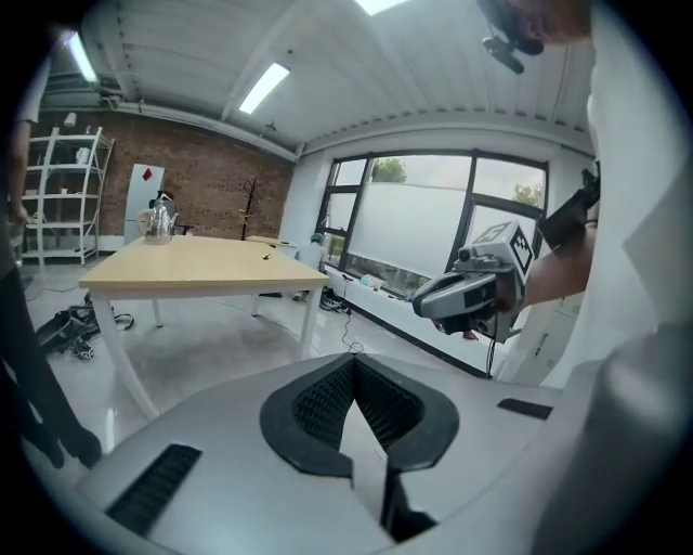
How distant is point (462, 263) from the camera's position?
0.697ft

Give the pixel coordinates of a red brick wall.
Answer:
(206, 184)

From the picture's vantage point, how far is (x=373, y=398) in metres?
0.086

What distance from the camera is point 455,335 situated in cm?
119.1

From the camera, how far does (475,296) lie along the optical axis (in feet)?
0.528
